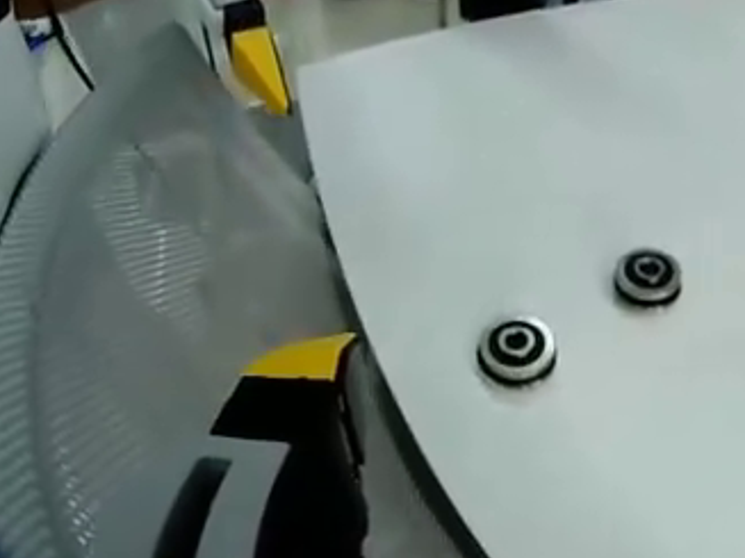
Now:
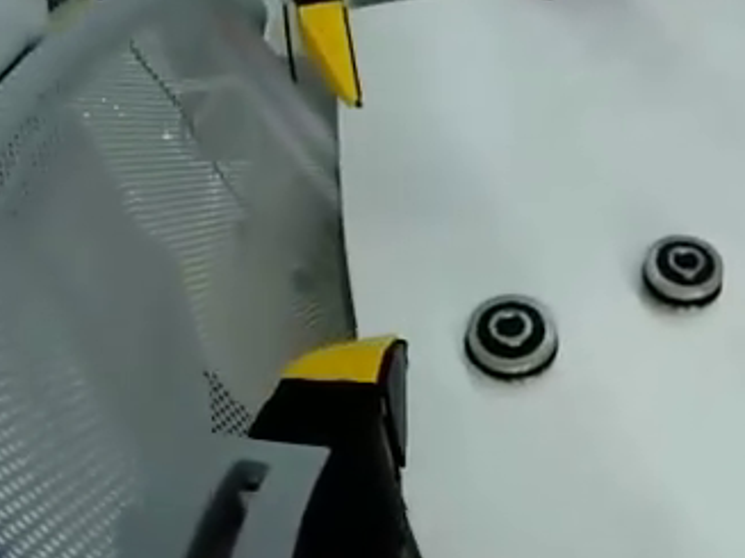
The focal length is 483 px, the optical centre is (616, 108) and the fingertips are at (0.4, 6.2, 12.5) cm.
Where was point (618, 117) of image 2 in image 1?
[568, 147]
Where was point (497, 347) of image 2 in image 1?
[507, 358]
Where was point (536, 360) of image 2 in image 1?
[540, 367]
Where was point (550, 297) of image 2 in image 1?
[538, 311]
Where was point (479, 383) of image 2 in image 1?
[493, 392]
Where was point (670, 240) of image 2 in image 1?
[634, 252]
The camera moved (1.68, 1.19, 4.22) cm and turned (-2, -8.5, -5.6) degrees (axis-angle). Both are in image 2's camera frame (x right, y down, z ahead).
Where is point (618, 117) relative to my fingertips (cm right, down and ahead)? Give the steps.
Match in image 1: (568, 147)
Lens distortion: small
Corrected for the turn = (568, 147) rotated by (2, 8.5, 5.6) degrees = (637, 129)
Shift in x = 637 - 618 = 19 px
Pixels from centre = 637 - 616 = 21 px
Depth = (focal length · move right - pixels from centre · move ahead) / shift = (483 · 1.68 - 21 · 4.22) / 19 = (811.44 - 88.62) / 19 = 722.82 / 19 = 38.0 cm
Right of the camera = (x - centre x) · depth / focal length = (618 - 616) · 38.0 / 483 = 0.2 cm
Down from the camera = (y - centre y) · depth / focal length = (117 - 108) · 38.0 / 483 = 0.7 cm
From the fingertips = (right, down, depth) - fingertips = (0.2, 0.7, 38.0) - (0.4, 6.2, 12.5) = (-0.2, -5.5, 25.5) cm
Would closing now pinch that exact spot? no
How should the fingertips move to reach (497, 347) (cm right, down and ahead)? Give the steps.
Match in image 1: (507, 358)
Lens distortion: too large to triangulate
Depth by eye ≈ 18.9 cm
Right of the camera ≈ -5.2 cm
Down from the camera ≈ 10.5 cm
From the fingertips = (right, down, depth) - fingertips = (-5.2, 10.5, 18.9) - (0.4, 6.2, 12.5) = (-5.6, 4.3, 6.4) cm
Would closing now pinch that exact spot? no
